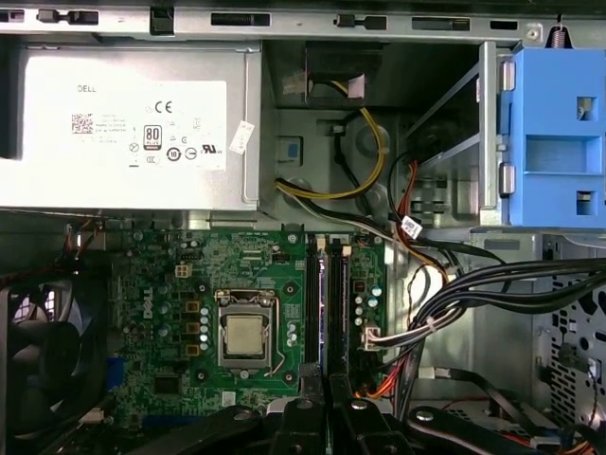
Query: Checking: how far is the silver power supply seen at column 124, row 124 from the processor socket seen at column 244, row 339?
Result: That's roughly 198 millimetres.
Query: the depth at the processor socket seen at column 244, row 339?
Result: That's 313 millimetres.
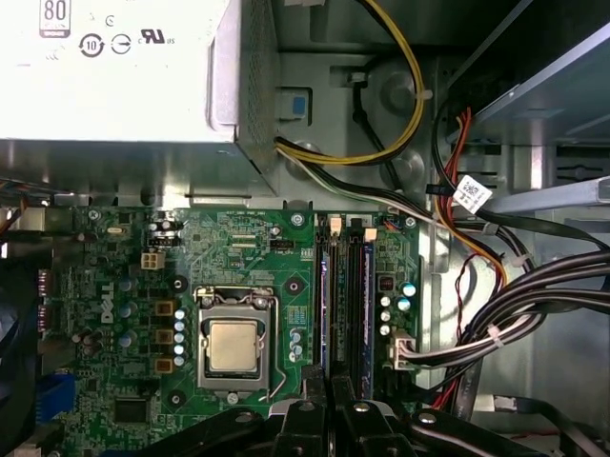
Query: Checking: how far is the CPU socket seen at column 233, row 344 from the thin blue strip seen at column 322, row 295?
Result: That's roughly 63 millimetres.
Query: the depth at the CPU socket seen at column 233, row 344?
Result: That's 237 millimetres.
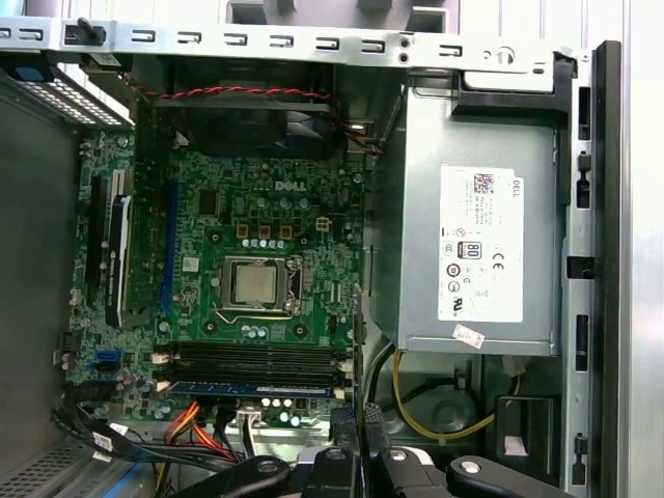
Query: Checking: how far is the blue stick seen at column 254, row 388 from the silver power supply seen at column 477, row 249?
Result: That's roughly 209 millimetres.
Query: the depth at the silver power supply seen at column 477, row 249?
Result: That's 206 millimetres.
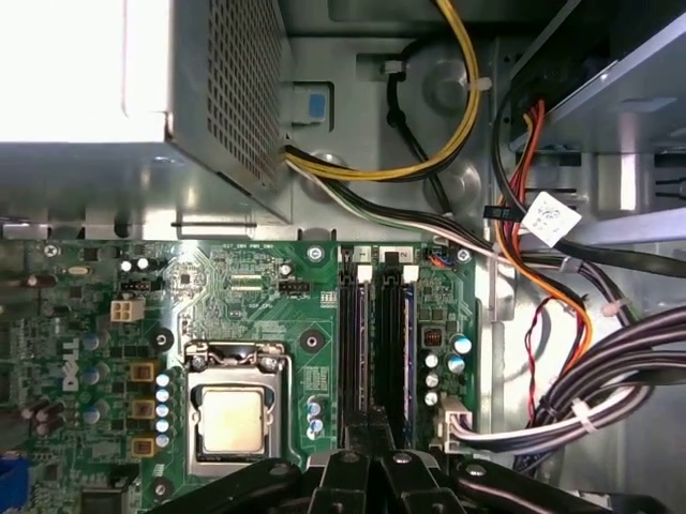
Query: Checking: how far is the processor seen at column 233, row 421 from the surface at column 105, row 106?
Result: That's roughly 169 millimetres.
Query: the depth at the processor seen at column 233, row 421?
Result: That's 203 millimetres.
